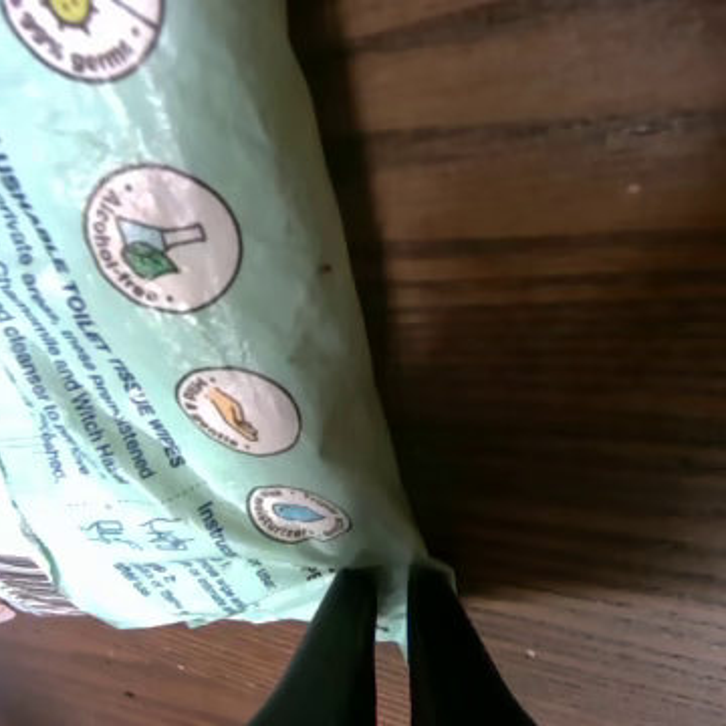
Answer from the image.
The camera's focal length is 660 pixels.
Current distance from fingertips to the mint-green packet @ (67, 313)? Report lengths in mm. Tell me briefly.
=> Roughly 60 mm.
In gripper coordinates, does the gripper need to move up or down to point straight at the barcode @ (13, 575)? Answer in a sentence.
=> The gripper should go down.
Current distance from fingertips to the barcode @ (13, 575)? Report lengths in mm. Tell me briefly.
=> Roughly 97 mm.
